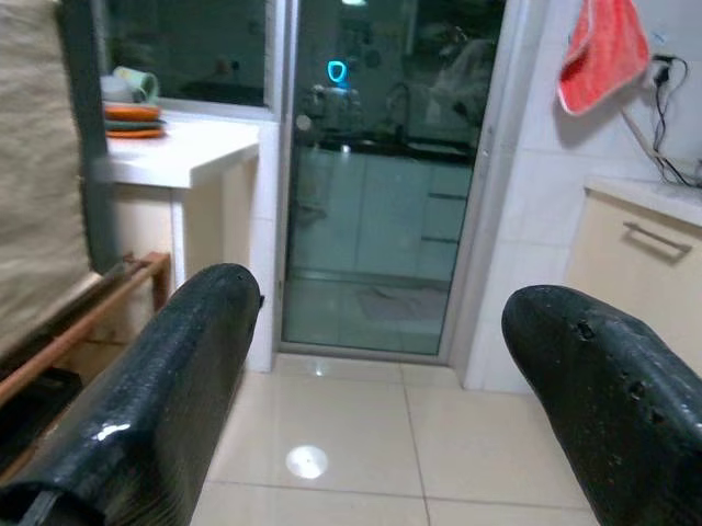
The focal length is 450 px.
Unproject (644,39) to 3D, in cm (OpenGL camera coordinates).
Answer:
(65.7, 47.4, -97.3)

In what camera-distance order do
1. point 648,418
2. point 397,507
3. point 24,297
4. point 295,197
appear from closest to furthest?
point 648,418
point 24,297
point 397,507
point 295,197

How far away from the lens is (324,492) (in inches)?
38.71

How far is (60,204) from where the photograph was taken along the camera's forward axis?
1.620 feet

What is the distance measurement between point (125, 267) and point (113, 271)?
0.166 ft

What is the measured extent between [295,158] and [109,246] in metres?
0.743

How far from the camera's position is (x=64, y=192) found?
19.55 inches

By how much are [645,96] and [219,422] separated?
125.7 cm

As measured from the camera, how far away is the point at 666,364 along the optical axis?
0.201ft

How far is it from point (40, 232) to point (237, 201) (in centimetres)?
58.2

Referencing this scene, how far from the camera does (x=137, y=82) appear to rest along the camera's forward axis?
3.051 feet

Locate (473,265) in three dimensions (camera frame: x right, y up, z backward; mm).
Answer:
(370, -26, -1286)

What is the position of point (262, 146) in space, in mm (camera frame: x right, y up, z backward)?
(-209, 282, -1144)

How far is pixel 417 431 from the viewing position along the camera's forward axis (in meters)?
1.162

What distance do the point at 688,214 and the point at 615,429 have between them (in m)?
0.983

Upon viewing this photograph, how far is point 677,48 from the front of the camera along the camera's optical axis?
0.995 metres

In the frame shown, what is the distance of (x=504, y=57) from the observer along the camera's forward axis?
1.134 meters

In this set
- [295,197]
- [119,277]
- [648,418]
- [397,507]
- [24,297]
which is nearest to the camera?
[648,418]

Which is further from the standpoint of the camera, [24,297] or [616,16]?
[616,16]

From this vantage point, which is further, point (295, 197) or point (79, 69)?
point (295, 197)

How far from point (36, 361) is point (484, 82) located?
3.751 ft

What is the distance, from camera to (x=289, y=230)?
1.324 m

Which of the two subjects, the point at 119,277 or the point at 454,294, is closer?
the point at 119,277
